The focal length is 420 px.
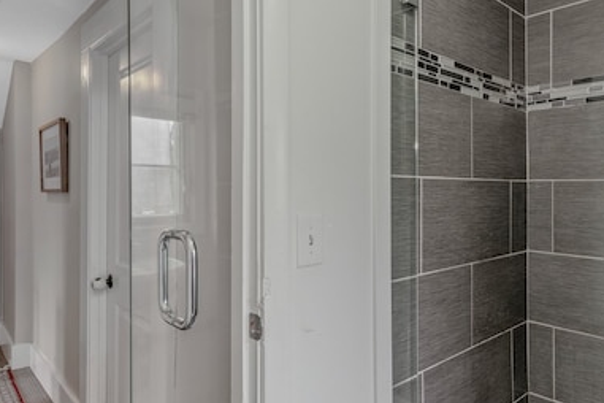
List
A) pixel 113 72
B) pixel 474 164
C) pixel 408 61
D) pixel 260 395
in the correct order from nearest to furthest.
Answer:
pixel 260 395 < pixel 408 61 < pixel 474 164 < pixel 113 72

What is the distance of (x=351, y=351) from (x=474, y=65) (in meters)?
1.13

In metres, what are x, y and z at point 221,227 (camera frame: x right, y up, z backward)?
(-0.19, -0.06, -1.08)

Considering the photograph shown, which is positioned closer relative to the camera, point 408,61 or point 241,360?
point 241,360

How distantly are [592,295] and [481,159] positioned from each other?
2.43ft

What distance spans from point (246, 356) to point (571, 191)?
1480mm

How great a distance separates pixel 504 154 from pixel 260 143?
46.8 inches

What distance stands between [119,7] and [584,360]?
2.40m

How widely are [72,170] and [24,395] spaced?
4.62 feet

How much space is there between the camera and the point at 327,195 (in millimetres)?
1042

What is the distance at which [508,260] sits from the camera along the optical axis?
5.55 ft

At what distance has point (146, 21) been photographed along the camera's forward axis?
1.31 meters

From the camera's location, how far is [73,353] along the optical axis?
233 cm

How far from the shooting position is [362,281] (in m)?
1.14

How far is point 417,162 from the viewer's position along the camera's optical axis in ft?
4.28

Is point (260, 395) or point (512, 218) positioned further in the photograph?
point (512, 218)

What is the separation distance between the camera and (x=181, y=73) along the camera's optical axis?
120 cm

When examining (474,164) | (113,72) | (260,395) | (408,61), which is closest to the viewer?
(260,395)

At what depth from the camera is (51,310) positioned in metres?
2.60

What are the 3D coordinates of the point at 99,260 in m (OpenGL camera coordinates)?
(-0.92, -0.27, -2.06)

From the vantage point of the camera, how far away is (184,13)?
119cm

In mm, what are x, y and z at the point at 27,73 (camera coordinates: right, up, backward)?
(-1618, 772, -2672)

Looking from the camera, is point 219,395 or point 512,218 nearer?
point 219,395
